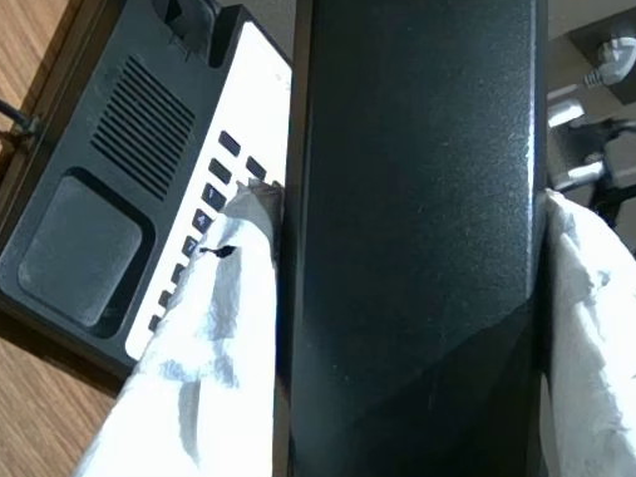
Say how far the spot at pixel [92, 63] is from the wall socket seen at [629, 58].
50.7 centimeters.

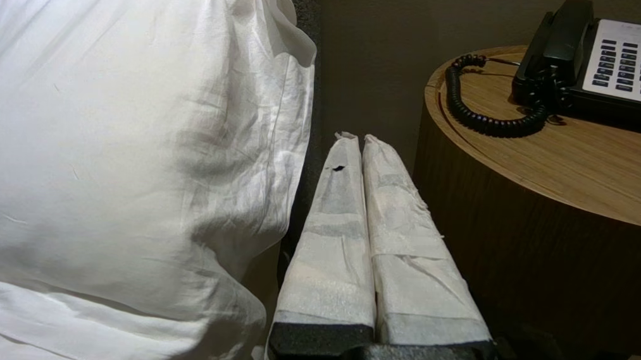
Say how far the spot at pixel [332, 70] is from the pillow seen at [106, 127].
50.4 centimeters.

